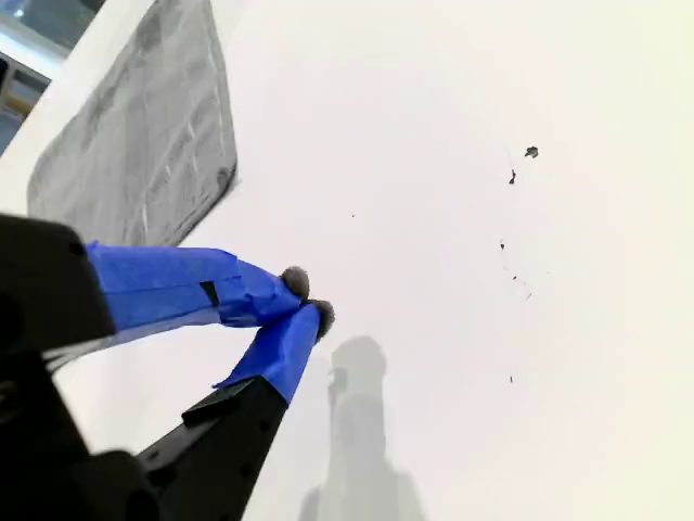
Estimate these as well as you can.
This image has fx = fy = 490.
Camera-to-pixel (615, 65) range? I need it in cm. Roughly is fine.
14 centimeters.
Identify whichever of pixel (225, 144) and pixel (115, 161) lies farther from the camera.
Pixel (115, 161).
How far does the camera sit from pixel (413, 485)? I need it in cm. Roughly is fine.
14 centimeters.
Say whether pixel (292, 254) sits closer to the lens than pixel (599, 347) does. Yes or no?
No.
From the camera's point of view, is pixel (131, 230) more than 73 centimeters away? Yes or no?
No.
